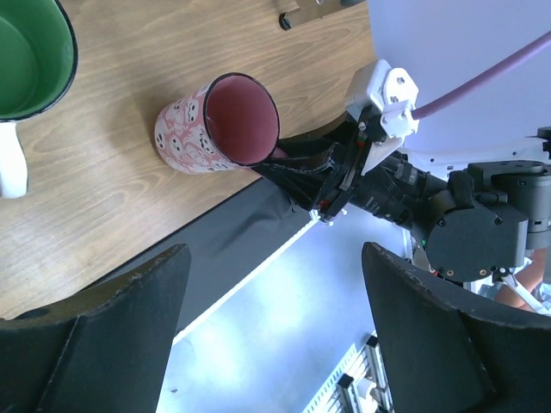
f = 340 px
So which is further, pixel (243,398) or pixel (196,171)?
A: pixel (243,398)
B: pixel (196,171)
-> A
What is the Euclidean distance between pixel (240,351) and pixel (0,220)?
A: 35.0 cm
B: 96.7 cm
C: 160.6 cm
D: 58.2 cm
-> A
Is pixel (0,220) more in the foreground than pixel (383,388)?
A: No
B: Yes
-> B
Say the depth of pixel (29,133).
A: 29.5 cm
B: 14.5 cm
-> A
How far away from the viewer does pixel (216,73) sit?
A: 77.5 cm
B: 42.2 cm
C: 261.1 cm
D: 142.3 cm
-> B
